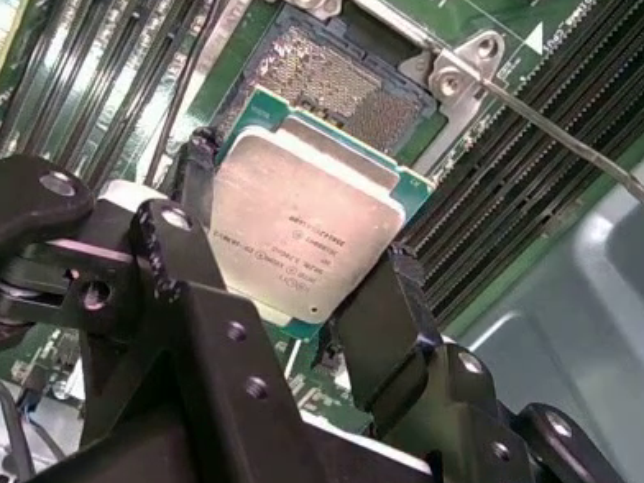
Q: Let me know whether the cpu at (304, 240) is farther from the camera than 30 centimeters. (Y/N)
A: N
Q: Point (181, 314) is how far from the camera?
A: 8.6 centimeters
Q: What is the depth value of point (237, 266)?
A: 15.0 centimeters
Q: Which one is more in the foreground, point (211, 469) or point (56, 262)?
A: point (211, 469)
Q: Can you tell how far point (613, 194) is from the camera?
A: 21.3 centimeters
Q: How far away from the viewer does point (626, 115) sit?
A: 19.5 centimeters
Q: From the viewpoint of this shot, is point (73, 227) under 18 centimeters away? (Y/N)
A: Y
